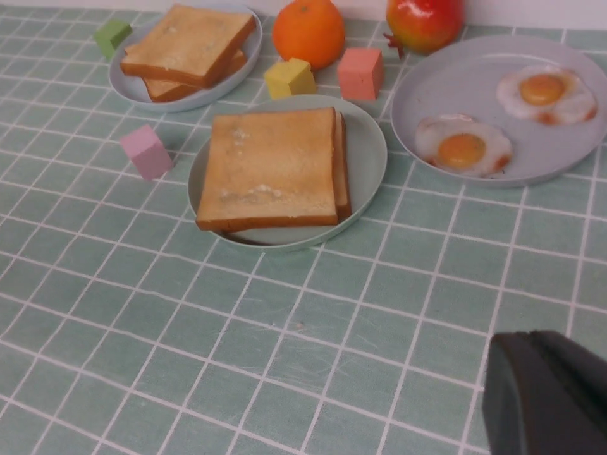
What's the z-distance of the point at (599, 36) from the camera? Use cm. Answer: 56.7
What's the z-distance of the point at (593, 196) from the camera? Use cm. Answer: 45.5
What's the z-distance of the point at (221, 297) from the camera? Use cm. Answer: 47.3
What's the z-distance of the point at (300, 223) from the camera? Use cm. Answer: 47.4
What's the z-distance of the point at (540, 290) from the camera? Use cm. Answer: 41.5
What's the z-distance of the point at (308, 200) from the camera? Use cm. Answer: 46.8
